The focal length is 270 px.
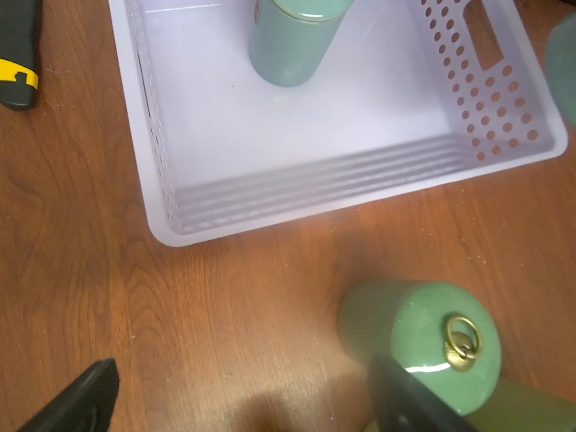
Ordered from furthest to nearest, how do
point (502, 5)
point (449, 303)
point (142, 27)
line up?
point (502, 5) > point (142, 27) > point (449, 303)

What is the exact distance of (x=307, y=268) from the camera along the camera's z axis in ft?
0.89

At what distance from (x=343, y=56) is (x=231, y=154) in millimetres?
168

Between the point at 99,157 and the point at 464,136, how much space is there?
0.38 metres

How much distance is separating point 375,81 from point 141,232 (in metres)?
0.29

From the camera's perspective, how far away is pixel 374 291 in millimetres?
242

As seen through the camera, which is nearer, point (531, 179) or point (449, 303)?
point (449, 303)

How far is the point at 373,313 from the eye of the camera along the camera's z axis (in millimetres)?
222

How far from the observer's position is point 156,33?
0.26 metres

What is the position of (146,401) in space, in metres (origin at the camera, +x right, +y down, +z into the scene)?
(-0.120, 0.146, 0.215)

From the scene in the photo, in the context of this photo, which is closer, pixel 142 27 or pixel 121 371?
pixel 121 371

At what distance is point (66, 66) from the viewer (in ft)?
0.77

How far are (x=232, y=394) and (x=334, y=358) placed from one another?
97mm

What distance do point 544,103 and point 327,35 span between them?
0.621 ft

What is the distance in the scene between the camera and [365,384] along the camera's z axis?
269 mm

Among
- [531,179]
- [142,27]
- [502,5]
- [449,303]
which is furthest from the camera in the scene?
[531,179]

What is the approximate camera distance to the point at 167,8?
269 millimetres

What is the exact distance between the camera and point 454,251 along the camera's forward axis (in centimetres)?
31.7

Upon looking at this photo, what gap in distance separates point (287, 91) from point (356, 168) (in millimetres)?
106

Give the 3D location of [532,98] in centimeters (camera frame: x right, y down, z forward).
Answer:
(20.5, -9.5, 26.8)

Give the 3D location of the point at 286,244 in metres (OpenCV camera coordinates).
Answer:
(-0.003, 0.026, 0.269)

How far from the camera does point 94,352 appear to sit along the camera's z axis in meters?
0.21
